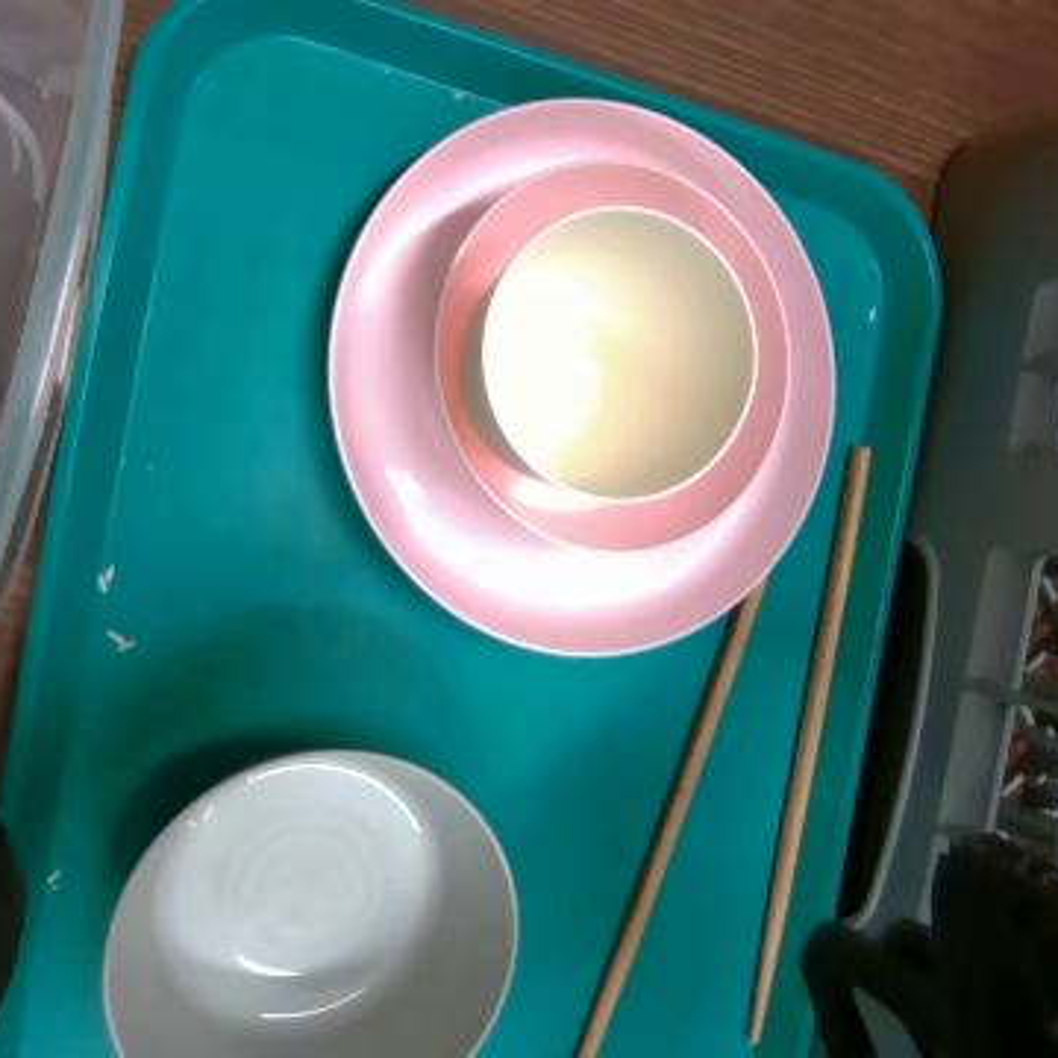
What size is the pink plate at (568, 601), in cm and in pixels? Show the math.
Real size ~ 18.7 cm
Edge pixels: (581, 101), (581, 653)
Size in the image = 653 - 101 = 552 px
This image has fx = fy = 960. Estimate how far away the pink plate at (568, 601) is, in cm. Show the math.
Distance from the camera = focal length * real size / size in the image = 960 * 18.7 / 552 = 32.5 cm
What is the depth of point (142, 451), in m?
0.299
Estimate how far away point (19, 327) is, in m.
0.282
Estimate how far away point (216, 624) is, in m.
0.309
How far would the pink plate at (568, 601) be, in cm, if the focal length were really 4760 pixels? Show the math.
Distance from the camera = focal length * real size / size in the image = 4760 * 18.7 / 552 = 161.3 cm
